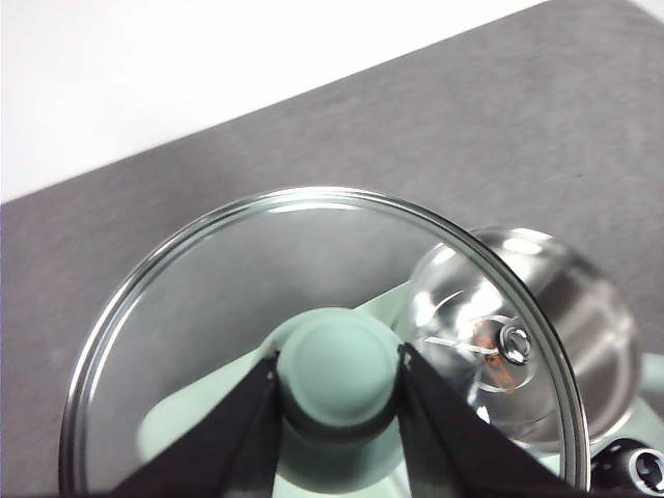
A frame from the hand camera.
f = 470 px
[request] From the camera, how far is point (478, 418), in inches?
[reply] 3.3 in
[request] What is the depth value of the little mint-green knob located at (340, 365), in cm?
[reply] 10.7 cm
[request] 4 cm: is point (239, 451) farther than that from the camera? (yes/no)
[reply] yes
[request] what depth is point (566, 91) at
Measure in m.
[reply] 0.652 m
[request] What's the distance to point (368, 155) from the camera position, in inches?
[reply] 22.4 in
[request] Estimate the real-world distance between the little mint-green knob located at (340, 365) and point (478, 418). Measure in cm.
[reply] 3.3 cm
